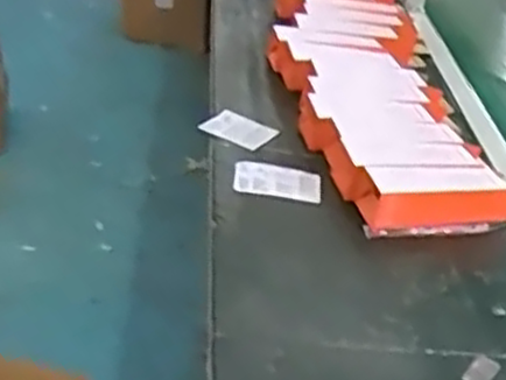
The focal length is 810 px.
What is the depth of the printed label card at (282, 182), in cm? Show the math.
Edges: (234, 175), (321, 187)
True size ≈ 11.1 cm
Apparent size = √((321 − 234)² + (187 − 175)²) = 88 px
Distance = focal length × true size / apparent size = 810 × 11.1 / 88 = 102.2 cm
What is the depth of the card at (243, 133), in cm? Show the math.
Edges: (198, 128), (278, 134)
True size ≈ 11.1 cm
Apparent size = √((278 − 198)² + (134 − 128)²) = 80 px
Distance = focal length × true size / apparent size = 810 × 11.1 / 80 = 112.4 cm
